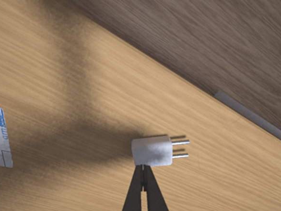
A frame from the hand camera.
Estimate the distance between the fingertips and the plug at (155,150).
2.3 cm
